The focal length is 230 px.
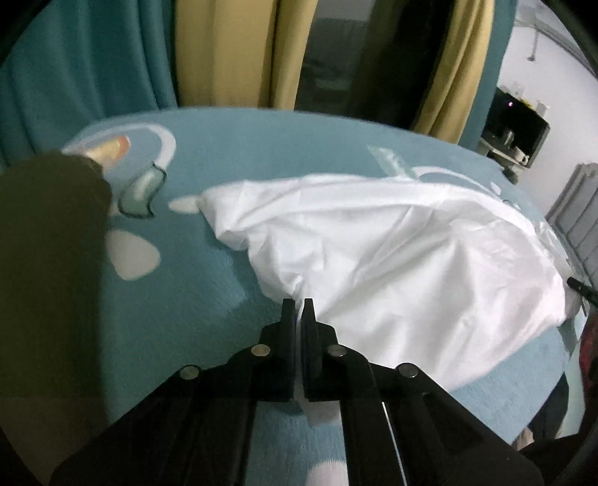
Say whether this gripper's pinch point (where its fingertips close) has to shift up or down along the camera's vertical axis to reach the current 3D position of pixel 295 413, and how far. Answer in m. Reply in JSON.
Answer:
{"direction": "down", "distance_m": 0.061}

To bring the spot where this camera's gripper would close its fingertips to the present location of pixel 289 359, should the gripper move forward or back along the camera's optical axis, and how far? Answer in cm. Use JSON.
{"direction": "back", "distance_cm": 5.5}

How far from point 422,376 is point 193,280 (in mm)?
148

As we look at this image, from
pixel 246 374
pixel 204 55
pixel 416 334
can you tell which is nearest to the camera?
pixel 246 374

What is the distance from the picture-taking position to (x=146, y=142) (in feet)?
0.87

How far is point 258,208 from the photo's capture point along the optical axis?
0.19m

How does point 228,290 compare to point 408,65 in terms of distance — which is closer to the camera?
point 228,290

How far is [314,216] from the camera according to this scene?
0.20m

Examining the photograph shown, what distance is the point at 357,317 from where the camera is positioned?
144 mm

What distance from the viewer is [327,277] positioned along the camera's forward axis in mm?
161

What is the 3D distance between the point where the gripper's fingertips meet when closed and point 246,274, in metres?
0.05

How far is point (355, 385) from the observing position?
60 millimetres

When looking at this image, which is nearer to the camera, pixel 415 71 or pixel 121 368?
pixel 121 368

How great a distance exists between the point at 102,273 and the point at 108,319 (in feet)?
0.14

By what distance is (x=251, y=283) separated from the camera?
158 millimetres

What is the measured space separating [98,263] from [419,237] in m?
0.29

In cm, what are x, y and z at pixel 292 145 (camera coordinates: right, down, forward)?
(-0.4, -13.7, 30.0)

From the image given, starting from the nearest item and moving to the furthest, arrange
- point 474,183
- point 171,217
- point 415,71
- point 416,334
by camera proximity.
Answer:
point 416,334 → point 171,217 → point 474,183 → point 415,71

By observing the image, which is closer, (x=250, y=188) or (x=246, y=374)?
(x=246, y=374)

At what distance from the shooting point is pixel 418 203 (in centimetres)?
24.5

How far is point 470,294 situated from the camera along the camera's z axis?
0.17 meters

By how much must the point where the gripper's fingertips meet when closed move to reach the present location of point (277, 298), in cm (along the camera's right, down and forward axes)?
(-1.2, 0.1, 1.7)

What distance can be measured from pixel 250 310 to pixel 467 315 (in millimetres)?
182

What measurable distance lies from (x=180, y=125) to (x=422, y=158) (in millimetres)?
433

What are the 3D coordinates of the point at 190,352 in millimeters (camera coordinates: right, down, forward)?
(-64, 66, 119)

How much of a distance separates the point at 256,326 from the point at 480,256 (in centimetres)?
25.1

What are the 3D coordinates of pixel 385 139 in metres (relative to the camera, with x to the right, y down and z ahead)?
(0.172, -0.201, 0.388)
